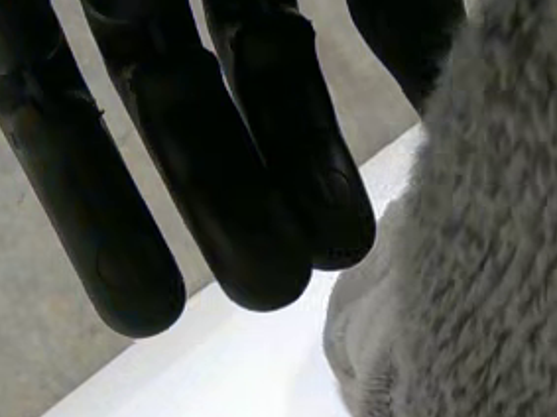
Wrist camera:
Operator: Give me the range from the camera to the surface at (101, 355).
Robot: approx. 0.680 m
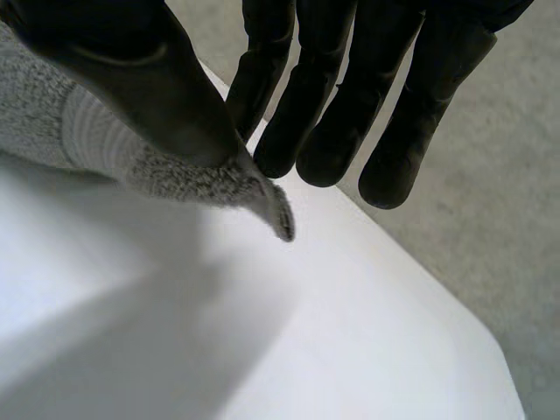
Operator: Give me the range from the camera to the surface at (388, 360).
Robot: approx. 0.336 m
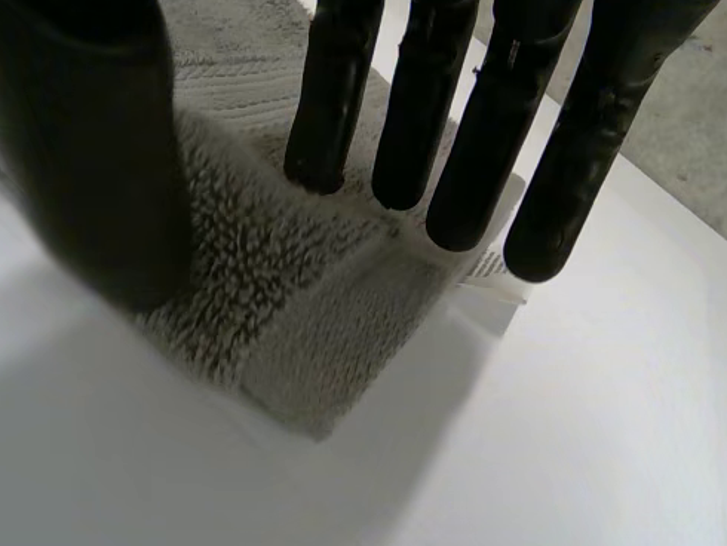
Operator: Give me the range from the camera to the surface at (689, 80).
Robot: approx. 0.531 m
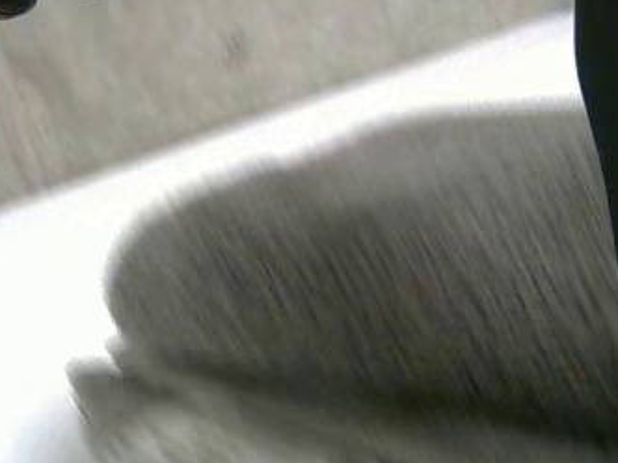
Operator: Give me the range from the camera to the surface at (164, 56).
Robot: approx. 0.658 m
